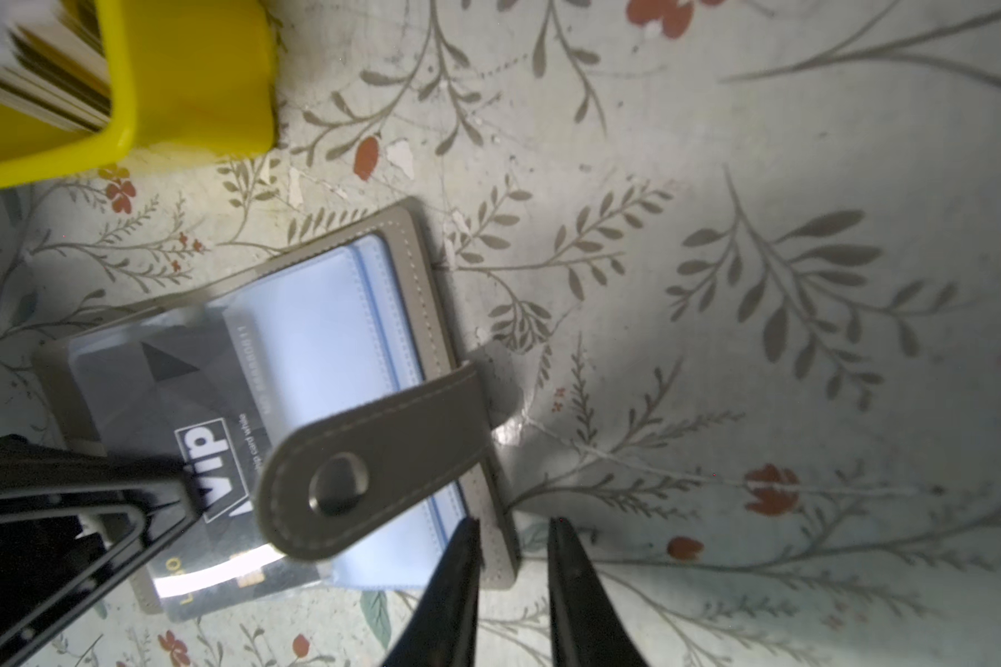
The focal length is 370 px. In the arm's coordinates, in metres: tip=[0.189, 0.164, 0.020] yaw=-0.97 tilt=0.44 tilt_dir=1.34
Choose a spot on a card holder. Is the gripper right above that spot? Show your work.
Card holder: at (430, 301)
Where the gripper would land: (525, 509)
Offset right in the image ≈ -0.024 m
Offset up in the image ≈ 0.055 m
Image right, in the arm's axes = (cos(yaw), sin(yaw)) = (cos(-0.97), sin(-0.97)) = (0.565, -0.825)
Image up, in the arm's axes = (-sin(yaw), cos(yaw)) = (0.825, 0.565)
Move = offset right × image right + offset up × image up = -0.024 × (0.565, -0.825) + 0.055 × (0.825, 0.565) = (0.032, 0.051) m
New position = tip + move = (0.189, 0.164) + (0.032, 0.051) = (0.221, 0.215) m
Distance to move = √(0.032² + 0.051²) = 0.060 m
Lined up (within 0.02 m)? 0.060 ≥ 0.02, so no
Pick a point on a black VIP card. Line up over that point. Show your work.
Black VIP card: at (214, 457)
Where the gripper would land: (525, 509)
Offset right in the image ≈ -0.099 m
Offset up in the image ≈ 0.007 m
Image right, in the arm's axes = (cos(yaw), sin(yaw)) = (cos(-0.97), sin(-0.97)) = (0.565, -0.825)
Image up, in the arm's axes = (-sin(yaw), cos(yaw)) = (0.825, 0.565)
Move = offset right × image right + offset up × image up = -0.099 × (0.565, -0.825) + 0.007 × (0.825, 0.565) = (-0.050, 0.086) m
New position = tip + move = (0.189, 0.164) + (-0.050, 0.086) = (0.139, 0.250) m
Distance to move = √((-0.050)² + 0.086²) = 0.099 m
Lined up before moving (within 0.02 m)? 0.099 ≥ 0.02, so no
